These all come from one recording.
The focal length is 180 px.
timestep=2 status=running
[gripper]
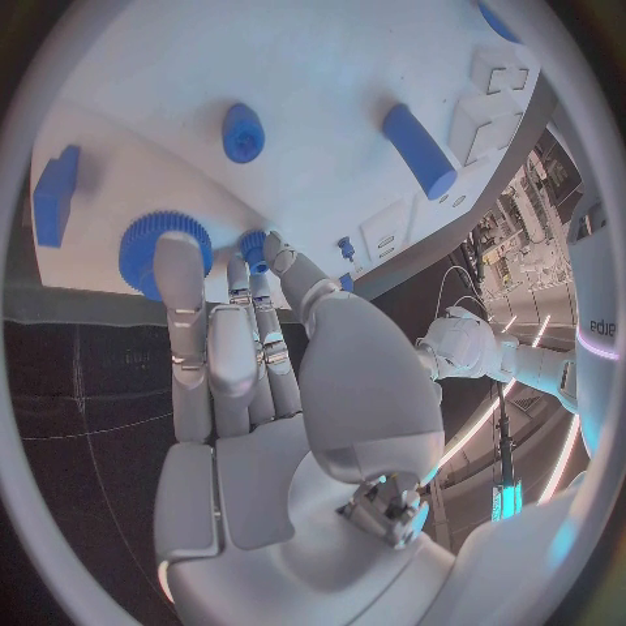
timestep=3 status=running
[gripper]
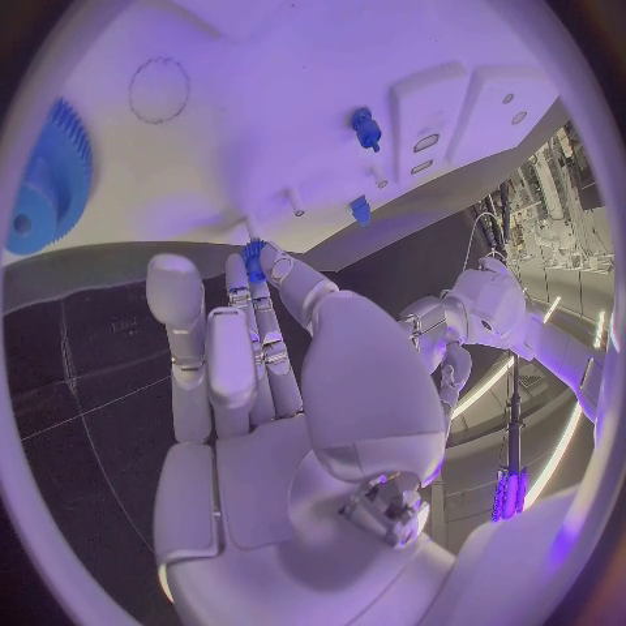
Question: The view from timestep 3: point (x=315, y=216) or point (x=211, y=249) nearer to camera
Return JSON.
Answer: {"result": "point (x=211, y=249)"}

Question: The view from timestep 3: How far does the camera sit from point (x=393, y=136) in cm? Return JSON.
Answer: {"result_cm": 10.0}

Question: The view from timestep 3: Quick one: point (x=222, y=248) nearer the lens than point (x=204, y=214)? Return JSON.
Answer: {"result": false}

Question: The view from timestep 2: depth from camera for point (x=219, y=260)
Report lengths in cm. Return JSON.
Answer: {"result_cm": 12.6}

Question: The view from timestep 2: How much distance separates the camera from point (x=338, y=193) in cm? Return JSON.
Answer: {"result_cm": 11.1}

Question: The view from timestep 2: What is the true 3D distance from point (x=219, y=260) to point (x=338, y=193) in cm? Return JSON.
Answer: {"result_cm": 9.7}

